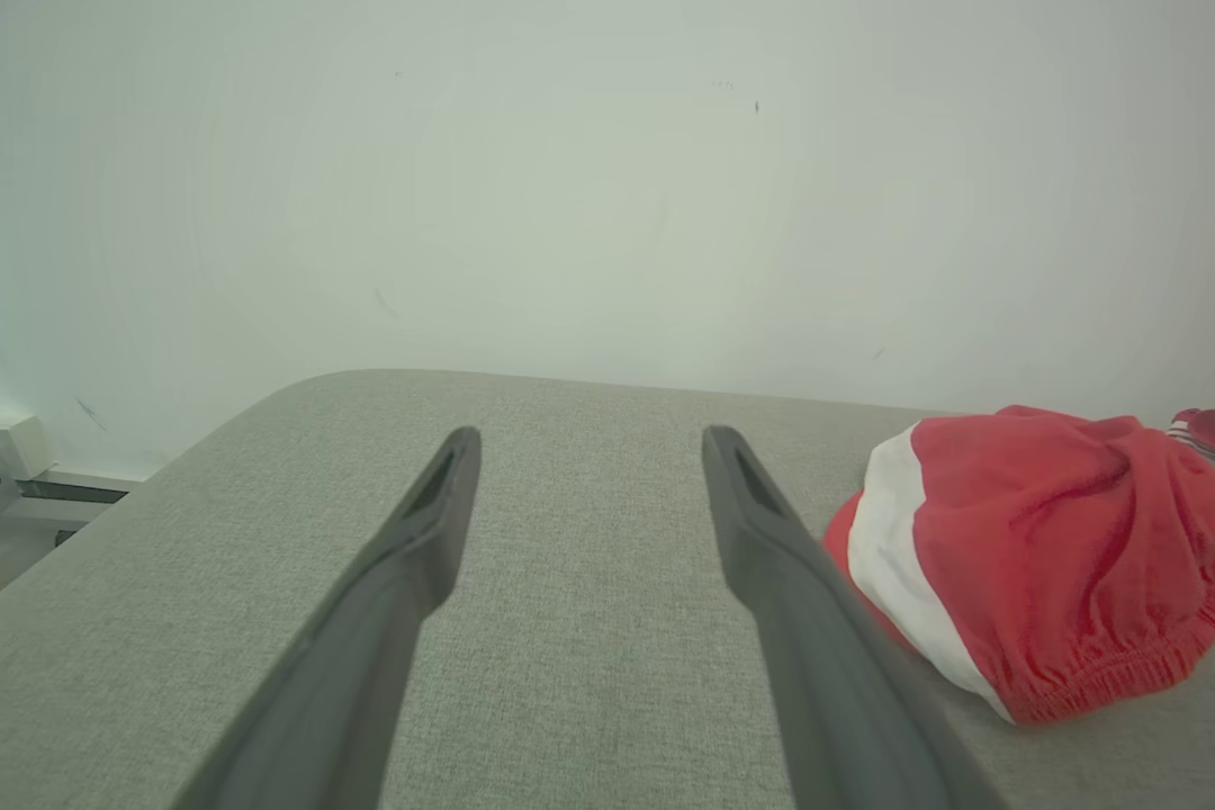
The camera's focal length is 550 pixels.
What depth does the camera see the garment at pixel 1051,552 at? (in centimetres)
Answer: 20.7
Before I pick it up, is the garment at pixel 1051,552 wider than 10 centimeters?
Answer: yes
